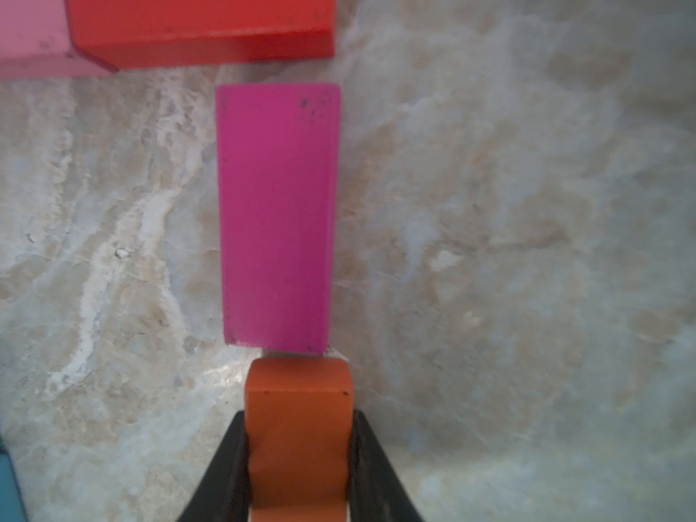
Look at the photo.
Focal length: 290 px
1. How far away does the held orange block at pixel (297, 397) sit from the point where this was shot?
7.9 cm
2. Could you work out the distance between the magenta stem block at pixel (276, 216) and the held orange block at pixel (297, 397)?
4.6 cm
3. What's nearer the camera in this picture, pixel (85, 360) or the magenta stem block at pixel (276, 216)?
the magenta stem block at pixel (276, 216)
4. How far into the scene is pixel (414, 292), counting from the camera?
9.1 cm
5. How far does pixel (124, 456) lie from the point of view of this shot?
10.4 cm
